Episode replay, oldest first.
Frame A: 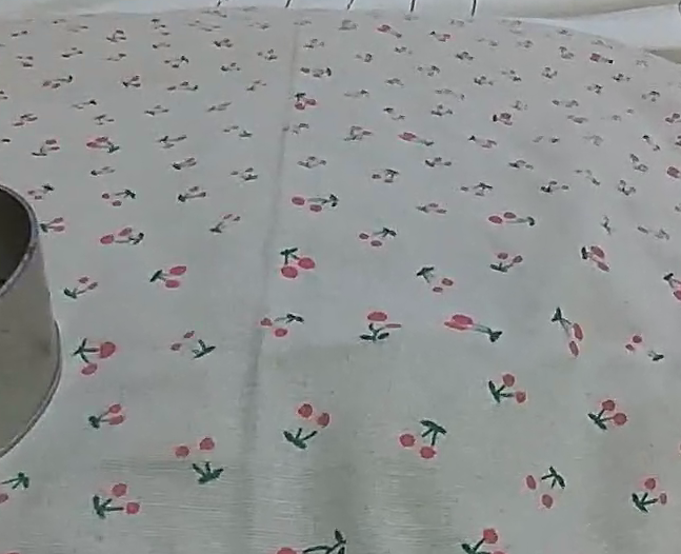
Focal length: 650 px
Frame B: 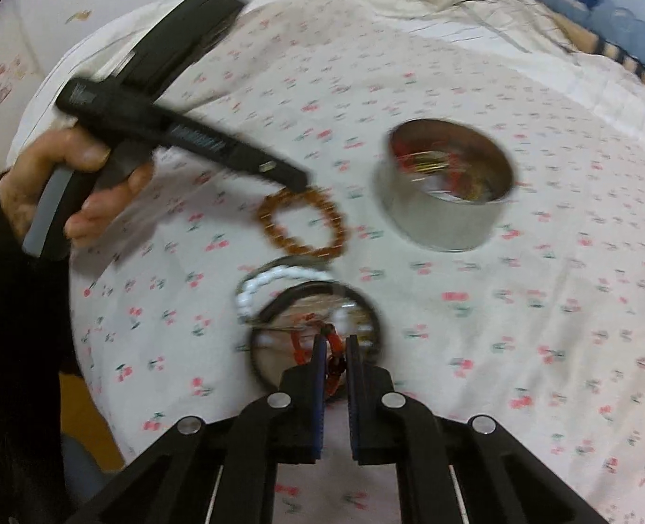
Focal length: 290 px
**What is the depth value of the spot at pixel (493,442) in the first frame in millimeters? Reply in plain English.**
Its depth is about 175 mm.

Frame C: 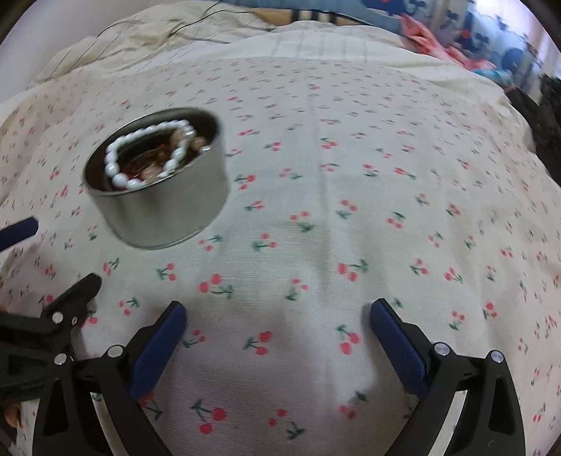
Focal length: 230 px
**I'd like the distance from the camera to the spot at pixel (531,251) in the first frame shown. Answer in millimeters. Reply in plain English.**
246 mm, roughly.

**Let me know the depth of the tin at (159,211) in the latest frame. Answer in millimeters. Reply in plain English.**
109 mm, roughly.

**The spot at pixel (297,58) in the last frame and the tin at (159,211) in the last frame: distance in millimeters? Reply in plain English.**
About 409 mm.

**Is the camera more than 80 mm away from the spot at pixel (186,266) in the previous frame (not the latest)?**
Yes.

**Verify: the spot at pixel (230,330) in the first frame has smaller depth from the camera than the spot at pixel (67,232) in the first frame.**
Yes.

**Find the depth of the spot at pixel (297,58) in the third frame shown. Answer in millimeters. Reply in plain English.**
Maybe 348 mm.

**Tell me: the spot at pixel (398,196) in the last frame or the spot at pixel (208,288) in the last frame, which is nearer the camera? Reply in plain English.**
That would be the spot at pixel (208,288) in the last frame.

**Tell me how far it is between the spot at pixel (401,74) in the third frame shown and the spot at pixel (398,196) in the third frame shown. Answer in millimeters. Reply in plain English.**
The distance is about 404 mm.

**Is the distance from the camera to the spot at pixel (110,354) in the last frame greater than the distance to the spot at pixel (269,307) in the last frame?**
No.

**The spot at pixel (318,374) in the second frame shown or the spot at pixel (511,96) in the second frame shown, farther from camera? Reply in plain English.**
Farther: the spot at pixel (511,96) in the second frame shown

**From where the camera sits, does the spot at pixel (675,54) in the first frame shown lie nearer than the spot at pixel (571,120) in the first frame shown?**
No.

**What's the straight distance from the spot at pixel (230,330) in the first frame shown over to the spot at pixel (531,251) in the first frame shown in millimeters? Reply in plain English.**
Approximately 120 mm.

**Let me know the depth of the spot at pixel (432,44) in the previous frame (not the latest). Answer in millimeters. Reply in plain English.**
The depth is 405 mm.

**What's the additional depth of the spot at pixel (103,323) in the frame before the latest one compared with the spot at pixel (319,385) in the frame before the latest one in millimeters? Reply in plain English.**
Approximately 97 mm.

